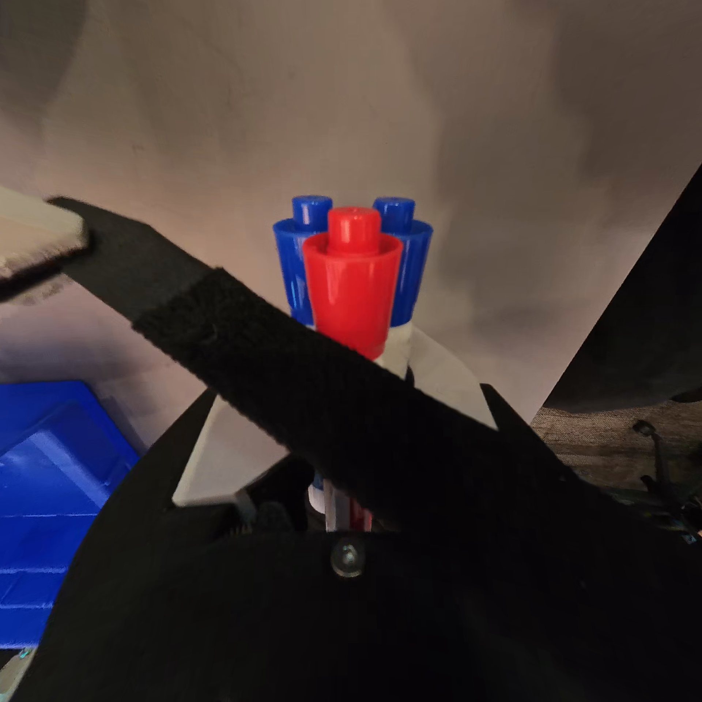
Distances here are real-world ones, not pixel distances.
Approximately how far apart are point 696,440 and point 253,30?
210.5cm

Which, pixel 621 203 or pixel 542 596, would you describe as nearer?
pixel 542 596

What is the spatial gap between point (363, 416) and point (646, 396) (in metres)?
0.327

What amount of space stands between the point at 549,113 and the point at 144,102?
175 mm

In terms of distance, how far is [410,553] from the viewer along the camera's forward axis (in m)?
0.047

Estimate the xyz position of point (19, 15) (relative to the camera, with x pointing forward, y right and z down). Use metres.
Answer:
(0.112, -0.126, -0.127)

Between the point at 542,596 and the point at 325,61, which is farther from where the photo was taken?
the point at 325,61

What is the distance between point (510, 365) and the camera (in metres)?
0.207

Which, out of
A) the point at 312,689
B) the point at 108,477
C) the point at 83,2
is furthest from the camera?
the point at 108,477

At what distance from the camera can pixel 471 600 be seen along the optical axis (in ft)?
0.137

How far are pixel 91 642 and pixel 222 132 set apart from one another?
16.8 centimetres

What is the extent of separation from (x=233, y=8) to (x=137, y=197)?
0.089 metres

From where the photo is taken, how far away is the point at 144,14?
11.2cm

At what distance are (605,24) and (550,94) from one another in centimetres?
2.4

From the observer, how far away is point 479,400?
0.271 feet

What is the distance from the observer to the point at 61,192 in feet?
0.478

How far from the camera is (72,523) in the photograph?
31.3 centimetres

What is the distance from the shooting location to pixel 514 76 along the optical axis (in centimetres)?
12.1

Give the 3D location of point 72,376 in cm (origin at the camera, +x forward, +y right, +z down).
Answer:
(21.3, -20.1, 1.8)

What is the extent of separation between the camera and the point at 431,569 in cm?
4.5

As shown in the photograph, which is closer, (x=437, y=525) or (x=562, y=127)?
(x=437, y=525)

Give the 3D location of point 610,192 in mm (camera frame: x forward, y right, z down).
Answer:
(145, 128, -78)

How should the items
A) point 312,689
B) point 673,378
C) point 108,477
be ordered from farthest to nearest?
point 673,378 → point 108,477 → point 312,689
